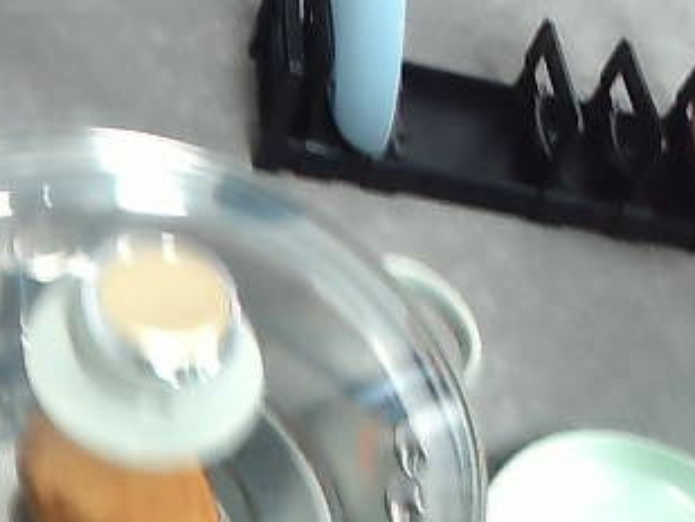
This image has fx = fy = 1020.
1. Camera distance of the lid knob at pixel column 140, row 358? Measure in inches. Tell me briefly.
Looks like 10.9 in.
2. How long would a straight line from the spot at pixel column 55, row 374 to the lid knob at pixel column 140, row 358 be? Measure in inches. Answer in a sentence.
I'd say 1.2 in.
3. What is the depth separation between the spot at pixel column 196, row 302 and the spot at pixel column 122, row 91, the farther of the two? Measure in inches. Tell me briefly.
13.8 in farther.
